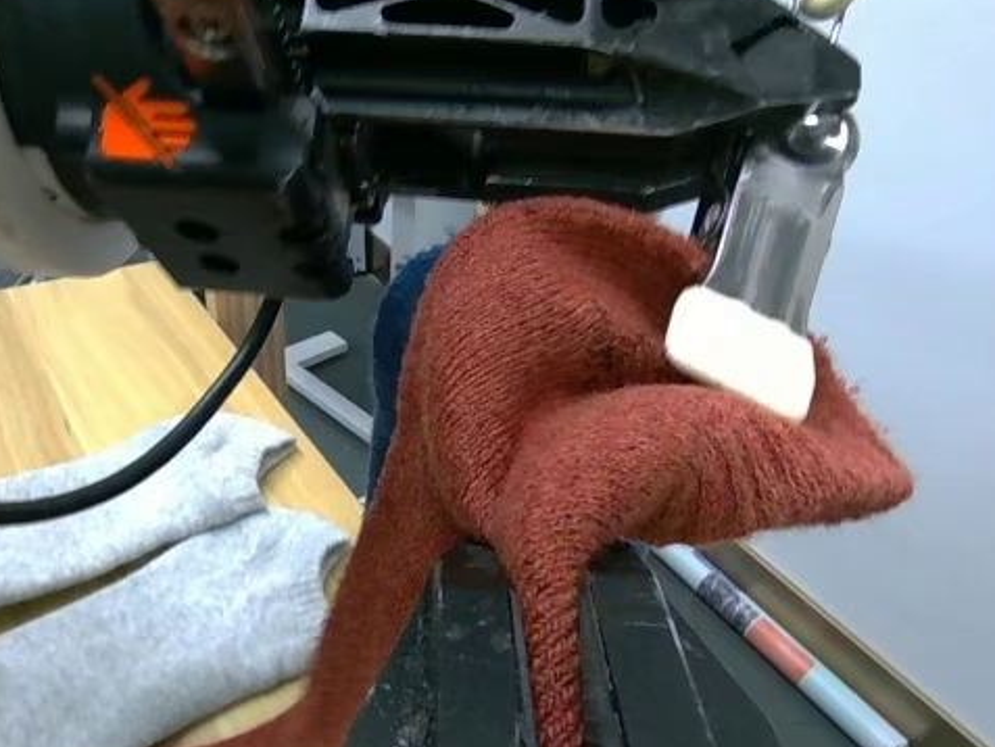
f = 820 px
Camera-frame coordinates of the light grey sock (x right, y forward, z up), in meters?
(-0.137, 0.275, -0.080)
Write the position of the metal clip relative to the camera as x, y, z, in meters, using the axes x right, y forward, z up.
(0.041, 0.102, 0.032)
